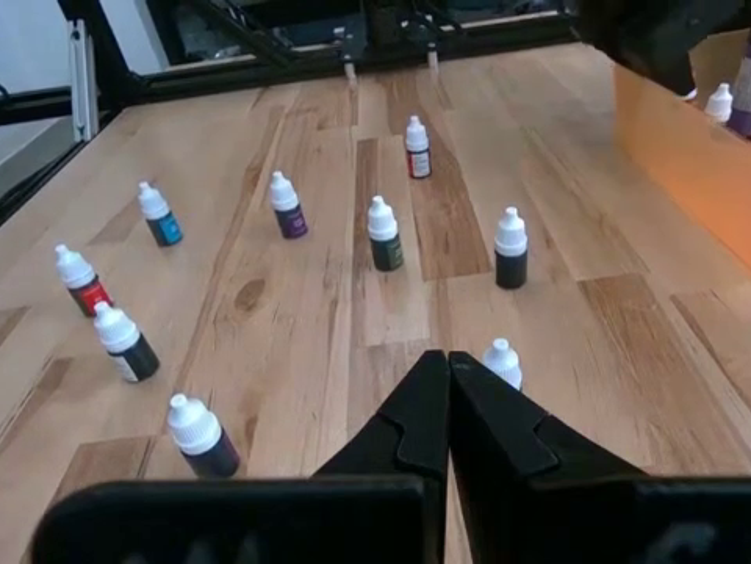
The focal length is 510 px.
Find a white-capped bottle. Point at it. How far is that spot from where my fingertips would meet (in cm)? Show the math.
Where the fingertips would meet: at (445, 371), depth ~ 10.9 cm
White-capped bottle: at (129, 347), depth ~ 26.2 cm
Ahead = object depth - fingertip depth = 26.2 - 10.9 = 15.3 cm
Right of the fingertips ~ -14.9 cm
Down from the fingertips ~ 1.4 cm
Total distance = sqrt(ahead**2 + right**2 + down**2) = sqrt(15.3**2 + (-14.9)**2 + 1.4**2) = 21.4 cm
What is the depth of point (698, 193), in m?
0.313
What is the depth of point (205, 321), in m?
0.309
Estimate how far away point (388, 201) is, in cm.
39.6
